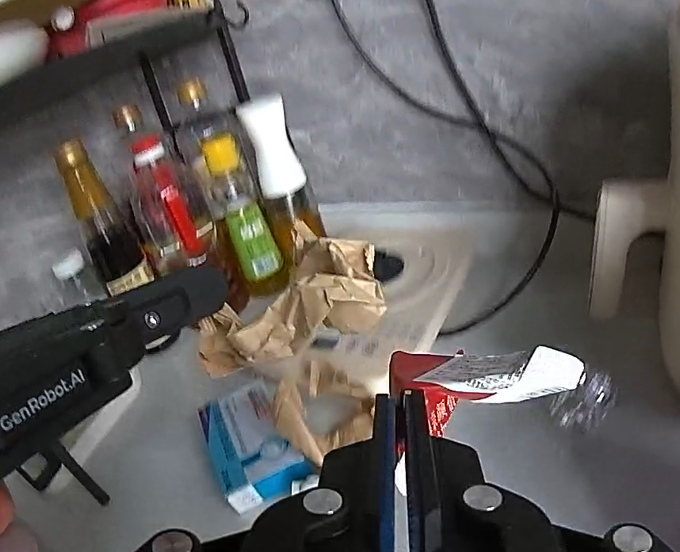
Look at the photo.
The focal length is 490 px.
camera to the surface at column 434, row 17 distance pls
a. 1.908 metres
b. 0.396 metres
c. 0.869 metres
b.
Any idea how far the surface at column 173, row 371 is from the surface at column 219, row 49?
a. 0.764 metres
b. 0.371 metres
b.
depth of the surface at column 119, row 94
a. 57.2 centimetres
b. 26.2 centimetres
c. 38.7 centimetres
a.
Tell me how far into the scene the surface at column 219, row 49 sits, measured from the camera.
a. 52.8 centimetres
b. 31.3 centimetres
a.
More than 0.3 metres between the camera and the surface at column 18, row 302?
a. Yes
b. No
a.
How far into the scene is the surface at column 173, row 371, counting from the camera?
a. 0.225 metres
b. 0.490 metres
b.
